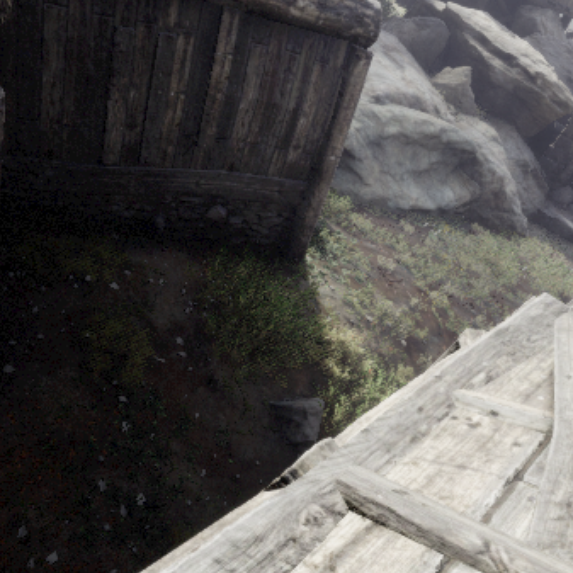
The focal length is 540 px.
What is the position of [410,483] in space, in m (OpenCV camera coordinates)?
(0.47, 0.76, 2.05)

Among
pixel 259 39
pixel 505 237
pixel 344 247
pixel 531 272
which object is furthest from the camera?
pixel 505 237

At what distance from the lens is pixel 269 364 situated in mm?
7648

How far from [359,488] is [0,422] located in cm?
499

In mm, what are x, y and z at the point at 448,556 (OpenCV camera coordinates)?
(505, 857, 1682)

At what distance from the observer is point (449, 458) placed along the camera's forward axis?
2.19m

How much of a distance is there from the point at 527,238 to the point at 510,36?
9359 mm

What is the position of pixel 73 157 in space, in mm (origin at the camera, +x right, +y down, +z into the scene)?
(-2645, -1570, 6736)

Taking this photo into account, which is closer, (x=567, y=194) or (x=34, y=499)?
(x=34, y=499)

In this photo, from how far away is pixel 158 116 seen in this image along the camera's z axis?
688 centimetres

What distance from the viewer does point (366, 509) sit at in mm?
1883

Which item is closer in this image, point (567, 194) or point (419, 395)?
point (419, 395)

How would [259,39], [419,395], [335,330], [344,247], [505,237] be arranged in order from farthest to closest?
[505,237]
[344,247]
[335,330]
[259,39]
[419,395]

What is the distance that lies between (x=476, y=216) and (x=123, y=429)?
13.8 m

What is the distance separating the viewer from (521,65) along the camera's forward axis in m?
20.1

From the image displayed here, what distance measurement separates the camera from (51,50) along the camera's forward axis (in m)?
5.96

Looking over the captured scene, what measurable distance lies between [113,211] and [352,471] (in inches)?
247

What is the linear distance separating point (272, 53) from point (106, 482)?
5534 millimetres

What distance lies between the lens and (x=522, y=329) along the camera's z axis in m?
3.27

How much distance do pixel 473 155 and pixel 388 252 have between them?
20.9 ft

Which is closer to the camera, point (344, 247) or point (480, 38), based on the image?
point (344, 247)

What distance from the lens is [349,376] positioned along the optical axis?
7.99 meters

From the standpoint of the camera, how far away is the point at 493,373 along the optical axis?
288 centimetres
